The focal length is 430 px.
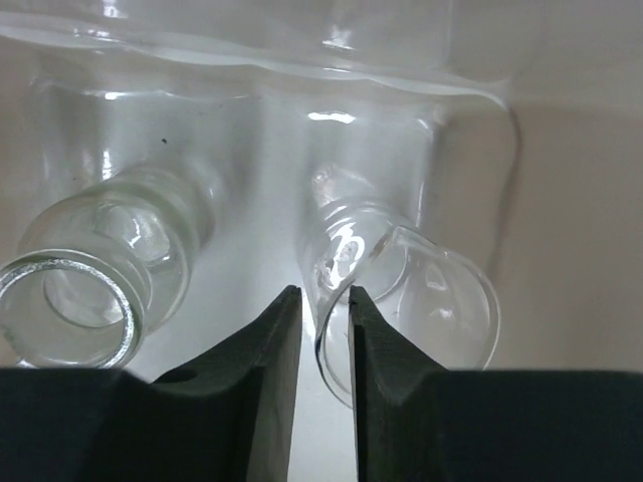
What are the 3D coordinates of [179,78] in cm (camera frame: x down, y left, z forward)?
(-5.7, 5.0, 15.4)

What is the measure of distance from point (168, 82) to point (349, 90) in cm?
6.5

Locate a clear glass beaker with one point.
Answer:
(428, 296)

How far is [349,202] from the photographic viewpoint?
0.593 feet

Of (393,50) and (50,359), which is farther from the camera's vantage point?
(393,50)

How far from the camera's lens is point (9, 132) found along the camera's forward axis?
6.29 inches

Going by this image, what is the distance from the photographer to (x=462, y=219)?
167 millimetres

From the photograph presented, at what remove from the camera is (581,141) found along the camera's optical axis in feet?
0.371

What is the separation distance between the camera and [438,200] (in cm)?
17.8

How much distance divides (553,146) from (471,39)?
0.065 meters

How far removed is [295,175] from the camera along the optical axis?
0.174 meters

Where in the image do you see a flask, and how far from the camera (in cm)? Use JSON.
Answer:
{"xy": [86, 291], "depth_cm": 10.9}

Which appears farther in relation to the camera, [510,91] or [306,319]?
[306,319]

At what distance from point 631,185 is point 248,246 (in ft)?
0.443

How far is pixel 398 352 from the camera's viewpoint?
0.087 metres

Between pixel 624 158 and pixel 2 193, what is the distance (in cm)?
20.4

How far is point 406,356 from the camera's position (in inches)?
3.30

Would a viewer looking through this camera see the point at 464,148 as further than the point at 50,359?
Yes

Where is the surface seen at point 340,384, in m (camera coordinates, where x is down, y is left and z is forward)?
(0.069, -0.009, 0.209)
